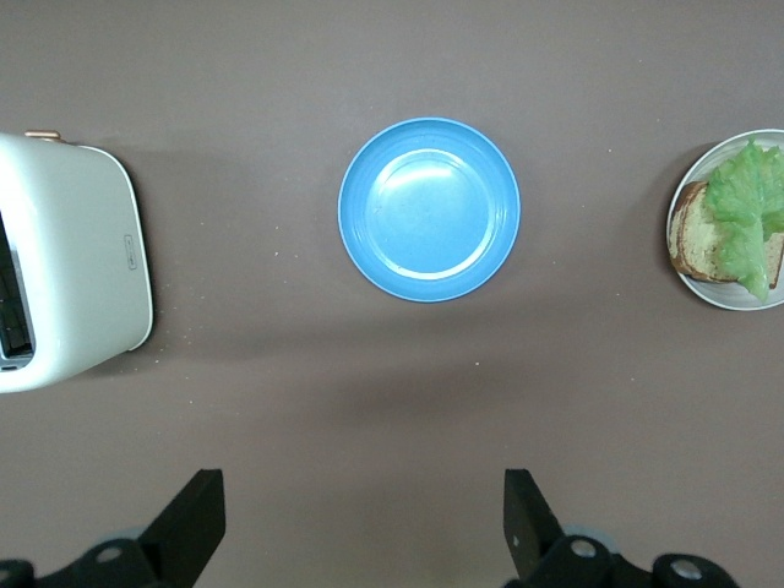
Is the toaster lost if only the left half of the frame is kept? no
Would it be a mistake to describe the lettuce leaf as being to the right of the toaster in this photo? no
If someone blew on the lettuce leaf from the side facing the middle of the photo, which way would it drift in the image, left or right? right
